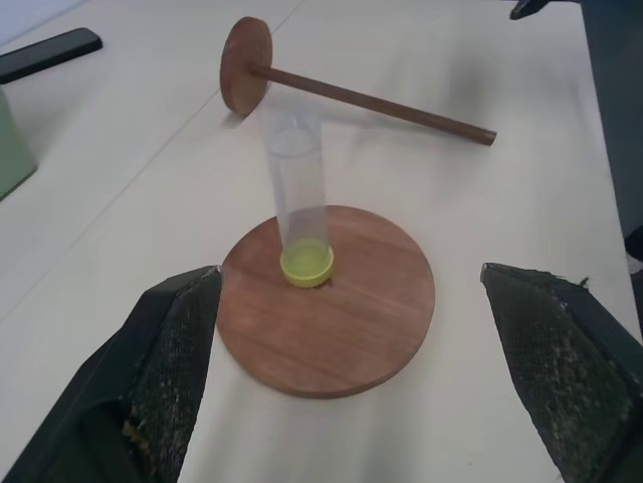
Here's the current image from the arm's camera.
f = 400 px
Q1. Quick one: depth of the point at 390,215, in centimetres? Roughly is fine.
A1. 30

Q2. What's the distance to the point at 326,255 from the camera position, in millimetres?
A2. 246

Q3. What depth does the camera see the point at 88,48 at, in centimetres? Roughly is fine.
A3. 52

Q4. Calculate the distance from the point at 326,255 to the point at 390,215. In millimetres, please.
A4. 74

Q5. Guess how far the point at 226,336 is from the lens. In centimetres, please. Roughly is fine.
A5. 23

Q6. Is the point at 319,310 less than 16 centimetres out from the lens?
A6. No

